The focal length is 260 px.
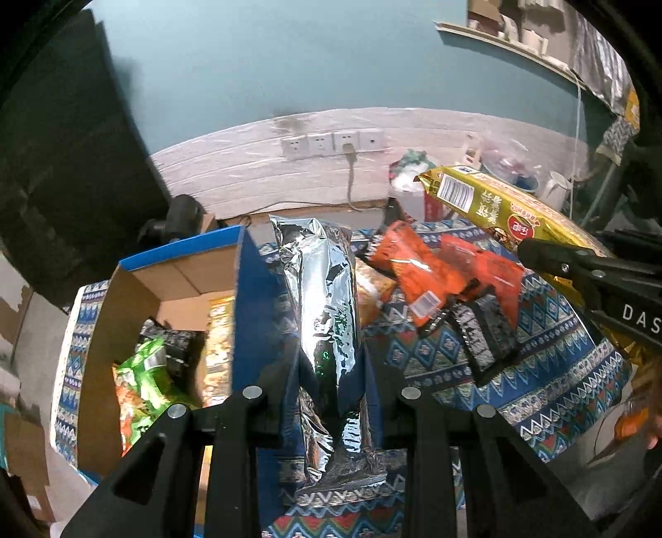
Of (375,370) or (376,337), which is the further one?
(376,337)

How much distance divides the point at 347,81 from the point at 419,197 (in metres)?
0.415

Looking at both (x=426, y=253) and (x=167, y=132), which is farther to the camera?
(x=167, y=132)

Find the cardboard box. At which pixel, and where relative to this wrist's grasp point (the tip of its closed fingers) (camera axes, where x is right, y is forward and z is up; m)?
(174, 273), offset (-0.219, 0.182, 0.043)

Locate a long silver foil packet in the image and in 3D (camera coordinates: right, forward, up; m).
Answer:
(321, 298), at (-0.004, 0.115, -0.009)

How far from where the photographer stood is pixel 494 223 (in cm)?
14.5

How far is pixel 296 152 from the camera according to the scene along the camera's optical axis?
30.67 inches

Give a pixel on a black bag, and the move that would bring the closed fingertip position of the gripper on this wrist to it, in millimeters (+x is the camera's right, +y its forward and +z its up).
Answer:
(170,339), offset (-209, 150, -45)

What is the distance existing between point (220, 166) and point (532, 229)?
926 mm

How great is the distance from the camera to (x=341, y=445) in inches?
3.81

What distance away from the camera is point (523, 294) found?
320 mm

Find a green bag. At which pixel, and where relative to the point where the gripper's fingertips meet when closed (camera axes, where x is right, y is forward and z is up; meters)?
(141, 373), offset (-0.214, 0.086, -0.072)

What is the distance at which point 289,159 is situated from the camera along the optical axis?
80.2 cm

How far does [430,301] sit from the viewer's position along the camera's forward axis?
273 millimetres

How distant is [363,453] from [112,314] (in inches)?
13.91

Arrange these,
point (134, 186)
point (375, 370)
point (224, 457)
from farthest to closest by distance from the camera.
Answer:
1. point (134, 186)
2. point (375, 370)
3. point (224, 457)

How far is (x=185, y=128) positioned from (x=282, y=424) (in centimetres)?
92.1

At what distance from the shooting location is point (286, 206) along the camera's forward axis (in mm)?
970

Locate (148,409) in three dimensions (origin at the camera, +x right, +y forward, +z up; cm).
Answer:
(-20.4, 20.4, -14.7)

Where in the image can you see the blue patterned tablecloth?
[559,381]

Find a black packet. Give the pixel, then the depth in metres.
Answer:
(480, 331), 0.271 metres

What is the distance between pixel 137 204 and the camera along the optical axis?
25.98 inches

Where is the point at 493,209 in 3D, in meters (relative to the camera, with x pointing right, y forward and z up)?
(0.112, 0.142, 0.048)
